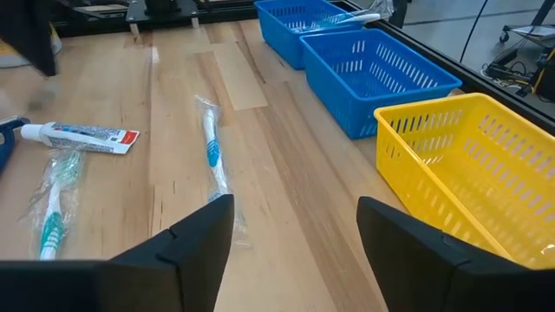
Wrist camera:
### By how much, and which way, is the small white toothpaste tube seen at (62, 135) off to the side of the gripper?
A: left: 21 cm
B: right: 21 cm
A: left: 21 cm

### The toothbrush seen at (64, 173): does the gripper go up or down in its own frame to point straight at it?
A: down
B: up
A: down

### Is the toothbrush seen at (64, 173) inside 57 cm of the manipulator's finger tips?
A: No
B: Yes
B: Yes

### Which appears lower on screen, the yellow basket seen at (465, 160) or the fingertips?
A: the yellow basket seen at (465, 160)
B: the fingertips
B: the fingertips

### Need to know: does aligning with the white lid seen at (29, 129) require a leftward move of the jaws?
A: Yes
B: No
A: Yes

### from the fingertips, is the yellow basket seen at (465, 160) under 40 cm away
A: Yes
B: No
A: Yes

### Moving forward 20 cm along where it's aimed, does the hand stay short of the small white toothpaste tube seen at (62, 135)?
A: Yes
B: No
B: No

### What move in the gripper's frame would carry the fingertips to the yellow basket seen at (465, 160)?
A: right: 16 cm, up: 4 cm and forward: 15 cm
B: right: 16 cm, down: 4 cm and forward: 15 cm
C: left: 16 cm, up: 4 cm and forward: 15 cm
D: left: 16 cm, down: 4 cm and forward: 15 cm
B: right: 16 cm, down: 4 cm and forward: 15 cm

